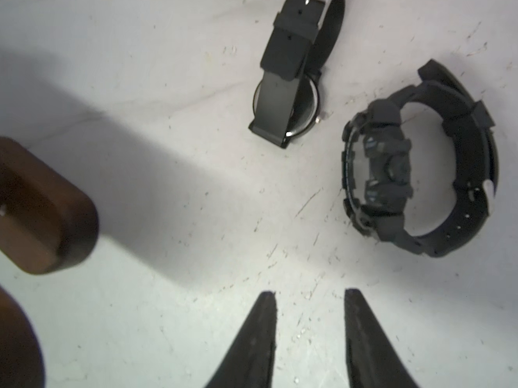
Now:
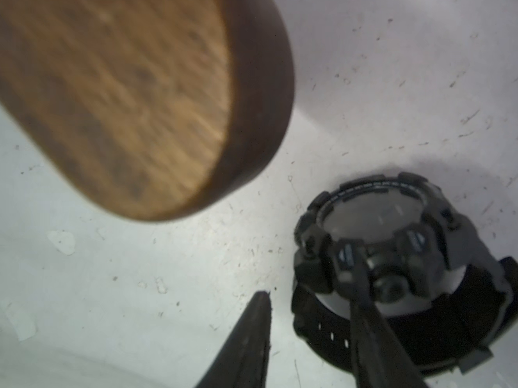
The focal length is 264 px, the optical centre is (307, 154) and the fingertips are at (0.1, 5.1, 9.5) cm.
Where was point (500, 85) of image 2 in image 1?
[287, 222]
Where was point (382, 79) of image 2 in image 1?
[209, 237]
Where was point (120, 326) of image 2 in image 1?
out of view
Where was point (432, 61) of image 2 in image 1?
[239, 216]
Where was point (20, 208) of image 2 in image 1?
out of view
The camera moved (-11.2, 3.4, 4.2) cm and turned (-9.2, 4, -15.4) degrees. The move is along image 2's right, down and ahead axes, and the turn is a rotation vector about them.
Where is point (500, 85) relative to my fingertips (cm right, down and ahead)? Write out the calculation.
In image 1: (287, 222)
Lens distortion: small
Corrected for the turn = (287, 222) rotated by (9.2, -4, 15.4) degrees = (258, 169)
Shift in x = 258 − 500 = -242 px
Pixels from centre = 258 − 307 = -49 px
Depth = (focal length × move right − pixels from centre × move ahead) ÷ shift = (264 × (-11.2) − (-49) × 4.2) ÷ (-242) = (-2956.8 − (-205.8)) ÷ (-242) = -2751 ÷ (-242) = 11.4 cm
Right of the camera ≈ 8.4 cm
Down from the camera ≈ -2.8 cm
Offset = (right, down, depth) − fingertips = (8.4, -2.8, 11.4) − (0.1, 5.1, 9.5) = (8.3, -7.9, 1.9) cm
Between the fingers? no
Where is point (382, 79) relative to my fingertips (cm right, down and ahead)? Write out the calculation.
In image 1: (209, 237)
Lens distortion: small
Corrected for the turn = (209, 237) rotated by (9.2, -4, 15.4) degrees = (178, 164)
Shift in x = 178 − 382 = -204 px
Pixels from centre = 178 − 307 = -129 px
Depth = (focal length × move right − pixels from centre × move ahead) ÷ shift = (264 × (-11.2) − (-129) × 4.2) ÷ (-204) = (-2956.8 − (-541.8)) ÷ (-204) = -2415 ÷ (-204) = 11.8 cm
Right of the camera ≈ 3.4 cm
Down from the camera ≈ -3.2 cm
Offset = (right, down, depth) − fingertips = (3.4, -3.2, 11.8) − (0.1, 5.1, 9.5) = (3.3, -8.3, 2.3) cm
Between the fingers? no
